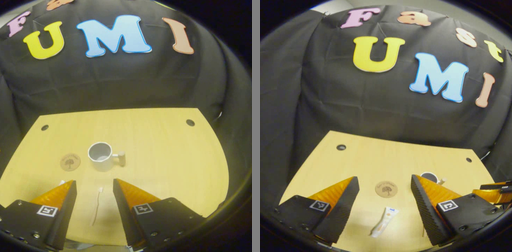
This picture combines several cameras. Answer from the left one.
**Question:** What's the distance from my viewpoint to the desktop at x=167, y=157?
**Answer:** About 416 mm

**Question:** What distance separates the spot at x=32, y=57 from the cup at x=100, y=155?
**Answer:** About 783 mm

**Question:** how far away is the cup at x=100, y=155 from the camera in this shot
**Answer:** About 398 mm

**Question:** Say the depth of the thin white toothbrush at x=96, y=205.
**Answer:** About 266 mm

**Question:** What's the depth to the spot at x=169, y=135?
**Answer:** About 505 mm

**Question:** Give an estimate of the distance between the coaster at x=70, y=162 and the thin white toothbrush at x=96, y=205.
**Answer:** About 231 mm

